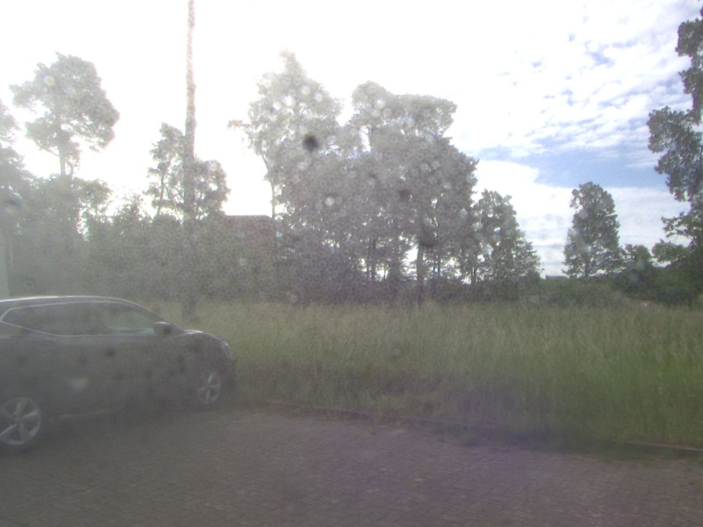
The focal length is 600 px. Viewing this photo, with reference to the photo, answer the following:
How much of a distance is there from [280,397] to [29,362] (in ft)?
11.0

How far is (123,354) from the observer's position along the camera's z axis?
723 cm

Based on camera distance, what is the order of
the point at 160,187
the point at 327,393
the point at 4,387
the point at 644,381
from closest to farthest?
the point at 4,387 < the point at 644,381 < the point at 327,393 < the point at 160,187

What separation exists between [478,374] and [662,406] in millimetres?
2933

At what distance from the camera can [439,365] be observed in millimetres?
8849

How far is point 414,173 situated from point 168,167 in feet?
119

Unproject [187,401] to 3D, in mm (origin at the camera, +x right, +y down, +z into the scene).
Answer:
(-2246, 1834, 8246)

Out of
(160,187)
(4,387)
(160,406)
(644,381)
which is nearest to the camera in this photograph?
(4,387)

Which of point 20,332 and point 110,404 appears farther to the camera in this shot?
point 110,404

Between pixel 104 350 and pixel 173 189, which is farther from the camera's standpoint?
pixel 173 189

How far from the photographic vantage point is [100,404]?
704cm

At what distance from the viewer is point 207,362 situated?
850 centimetres

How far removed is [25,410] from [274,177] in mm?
46726

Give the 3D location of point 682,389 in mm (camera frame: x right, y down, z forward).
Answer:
(3883, 1419, 6787)

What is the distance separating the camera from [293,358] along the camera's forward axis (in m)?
9.75

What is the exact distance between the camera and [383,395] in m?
8.33

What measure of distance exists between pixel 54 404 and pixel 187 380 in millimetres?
1750

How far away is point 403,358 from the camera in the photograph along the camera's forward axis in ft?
31.4

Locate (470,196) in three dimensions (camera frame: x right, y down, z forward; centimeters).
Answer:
(1020, -548, 5114)

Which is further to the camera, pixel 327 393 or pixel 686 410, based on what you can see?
pixel 327 393

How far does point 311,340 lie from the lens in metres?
11.7

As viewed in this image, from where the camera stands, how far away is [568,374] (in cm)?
736

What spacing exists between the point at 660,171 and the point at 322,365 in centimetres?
4076
